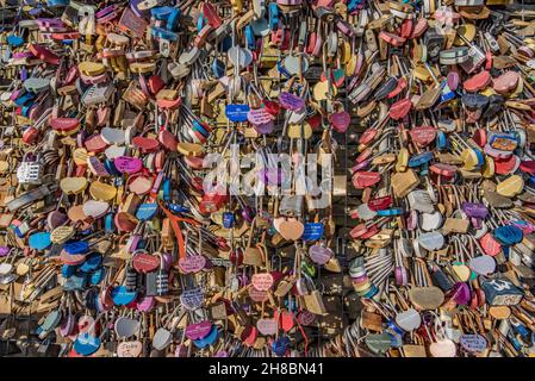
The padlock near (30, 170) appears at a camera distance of 104.7 cm.
